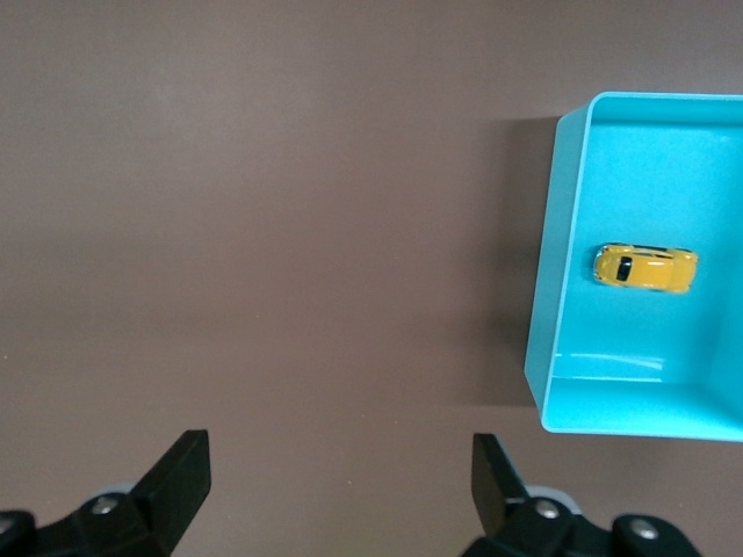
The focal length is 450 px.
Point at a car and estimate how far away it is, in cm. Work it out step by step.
Location: (646, 268)
Opposite edges: (596, 261), (694, 273)
Size in the image = √((694 − 596)² + (273 − 261)²) = 99 px
Physical size ≈ 10.1 cm
Depth = focal length × physical size / size in the image = 450 × 10.1 / 99 = 45.9 cm
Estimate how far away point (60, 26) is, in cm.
46.2
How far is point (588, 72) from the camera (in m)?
0.45
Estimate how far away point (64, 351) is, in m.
0.56
